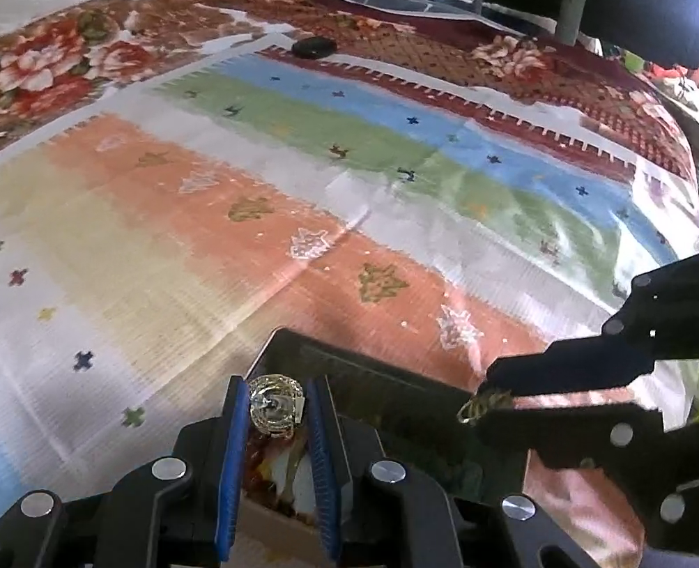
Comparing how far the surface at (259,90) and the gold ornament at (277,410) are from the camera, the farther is the surface at (259,90).
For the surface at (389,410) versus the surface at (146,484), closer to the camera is the surface at (146,484).
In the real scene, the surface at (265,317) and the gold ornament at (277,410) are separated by 18.4 cm, point to point.
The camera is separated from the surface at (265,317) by 29.5 cm.
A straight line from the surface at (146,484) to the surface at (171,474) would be 0.5 cm long.
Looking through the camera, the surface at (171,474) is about 7.0 cm away.
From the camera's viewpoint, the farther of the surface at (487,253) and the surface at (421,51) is the surface at (421,51).
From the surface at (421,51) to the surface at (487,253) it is 52.4 cm.
